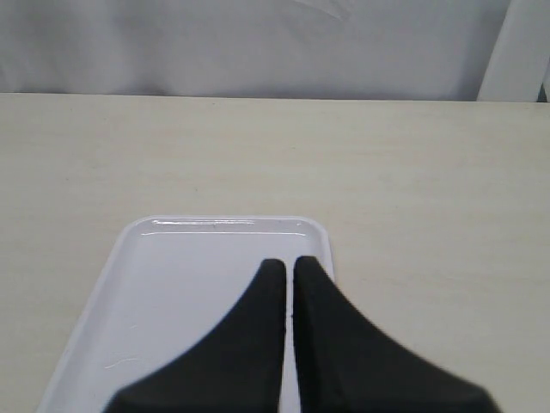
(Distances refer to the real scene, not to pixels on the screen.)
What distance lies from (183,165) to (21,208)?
0.598 feet

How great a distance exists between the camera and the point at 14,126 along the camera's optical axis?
0.623 metres

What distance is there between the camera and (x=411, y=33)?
24.77 inches

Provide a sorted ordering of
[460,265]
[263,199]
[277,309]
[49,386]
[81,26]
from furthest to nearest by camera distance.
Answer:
1. [81,26]
2. [263,199]
3. [460,265]
4. [49,386]
5. [277,309]

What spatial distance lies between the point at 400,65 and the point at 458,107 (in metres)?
0.116

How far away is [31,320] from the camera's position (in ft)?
1.124

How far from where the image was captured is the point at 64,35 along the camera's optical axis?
65.7 centimetres

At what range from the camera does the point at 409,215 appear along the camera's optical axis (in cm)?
45.5

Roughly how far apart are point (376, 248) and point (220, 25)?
0.416 m

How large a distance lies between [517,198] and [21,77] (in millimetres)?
746

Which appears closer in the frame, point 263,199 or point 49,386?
point 49,386

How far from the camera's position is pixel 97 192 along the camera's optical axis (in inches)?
19.25

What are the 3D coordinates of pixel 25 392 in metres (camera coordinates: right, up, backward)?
(-0.171, -0.139, -0.293)

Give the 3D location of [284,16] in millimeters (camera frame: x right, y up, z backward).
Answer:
(15, 254, -623)

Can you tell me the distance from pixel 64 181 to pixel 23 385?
0.264 m

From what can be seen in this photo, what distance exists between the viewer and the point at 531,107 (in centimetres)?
67.7

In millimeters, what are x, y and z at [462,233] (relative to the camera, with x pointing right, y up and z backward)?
(191, -44, -431)

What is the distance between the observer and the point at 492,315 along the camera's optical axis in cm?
35.0

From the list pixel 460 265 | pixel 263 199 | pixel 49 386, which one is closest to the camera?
pixel 49 386

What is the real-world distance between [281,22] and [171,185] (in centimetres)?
30.4

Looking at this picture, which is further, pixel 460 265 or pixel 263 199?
pixel 263 199

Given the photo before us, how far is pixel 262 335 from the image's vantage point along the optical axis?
0.246ft

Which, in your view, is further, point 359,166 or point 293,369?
point 359,166
